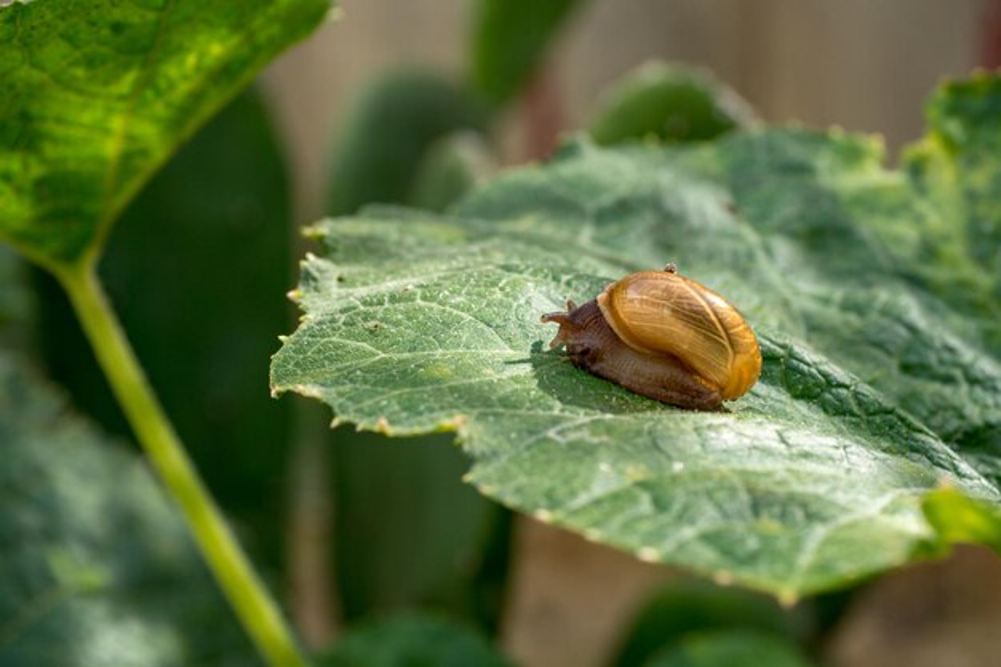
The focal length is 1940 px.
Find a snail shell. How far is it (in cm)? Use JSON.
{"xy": [662, 339], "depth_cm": 15.8}
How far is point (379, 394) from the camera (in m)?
0.146
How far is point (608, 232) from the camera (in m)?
0.181
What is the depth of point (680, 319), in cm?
15.8
